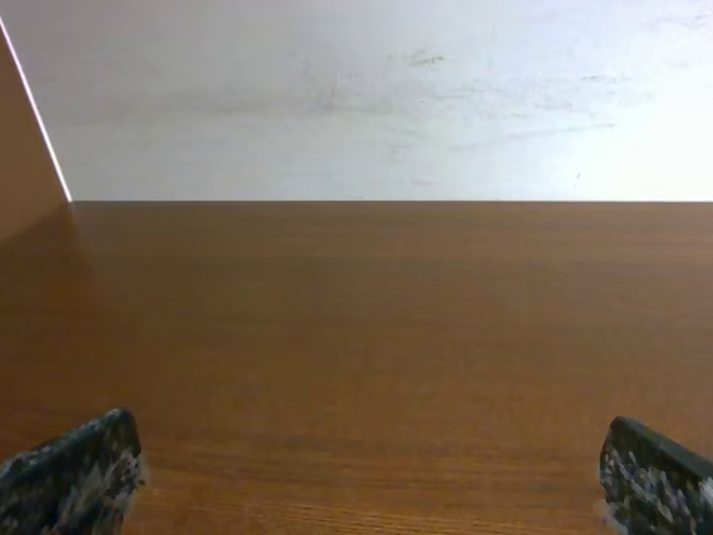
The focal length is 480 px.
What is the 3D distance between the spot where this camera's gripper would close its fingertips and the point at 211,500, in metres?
0.22

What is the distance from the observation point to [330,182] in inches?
25.20

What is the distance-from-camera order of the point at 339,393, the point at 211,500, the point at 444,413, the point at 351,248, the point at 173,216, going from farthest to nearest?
the point at 173,216 > the point at 351,248 > the point at 339,393 > the point at 444,413 > the point at 211,500

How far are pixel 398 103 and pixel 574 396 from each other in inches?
15.45

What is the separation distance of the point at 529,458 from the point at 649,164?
43.5cm

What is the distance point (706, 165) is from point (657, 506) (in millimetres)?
609

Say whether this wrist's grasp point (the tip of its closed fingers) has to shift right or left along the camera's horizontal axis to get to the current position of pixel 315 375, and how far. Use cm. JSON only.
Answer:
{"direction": "left", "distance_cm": 3.4}

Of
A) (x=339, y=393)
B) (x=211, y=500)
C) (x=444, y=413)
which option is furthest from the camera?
(x=339, y=393)

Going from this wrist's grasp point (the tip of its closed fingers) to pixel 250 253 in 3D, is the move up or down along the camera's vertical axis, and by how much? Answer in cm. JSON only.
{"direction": "up", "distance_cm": 5.0}

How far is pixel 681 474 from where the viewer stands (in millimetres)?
71

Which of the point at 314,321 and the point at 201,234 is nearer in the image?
the point at 314,321

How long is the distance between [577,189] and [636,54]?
0.16 m

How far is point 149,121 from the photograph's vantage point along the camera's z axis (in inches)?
25.49

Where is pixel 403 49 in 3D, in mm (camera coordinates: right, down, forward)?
(53, -247, 544)

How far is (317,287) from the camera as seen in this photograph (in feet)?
1.53

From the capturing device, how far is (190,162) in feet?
2.18

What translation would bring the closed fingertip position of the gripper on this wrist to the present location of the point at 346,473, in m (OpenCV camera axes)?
(-0.010, 0.088, 0.190)

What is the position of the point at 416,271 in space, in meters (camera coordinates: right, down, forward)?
(0.060, 0.004, 0.476)

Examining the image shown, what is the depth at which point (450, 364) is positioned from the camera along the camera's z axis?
357 millimetres

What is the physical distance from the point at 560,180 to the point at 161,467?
1.706 feet

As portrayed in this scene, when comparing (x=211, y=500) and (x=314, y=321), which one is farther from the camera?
(x=314, y=321)

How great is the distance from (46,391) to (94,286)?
15.7 cm

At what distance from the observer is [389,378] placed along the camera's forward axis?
35.0 cm

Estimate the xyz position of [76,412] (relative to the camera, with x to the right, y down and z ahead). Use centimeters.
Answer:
(-19.7, 10.2, 34.8)

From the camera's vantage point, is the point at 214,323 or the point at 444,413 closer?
the point at 444,413

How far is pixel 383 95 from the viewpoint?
1.880ft

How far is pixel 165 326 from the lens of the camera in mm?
431
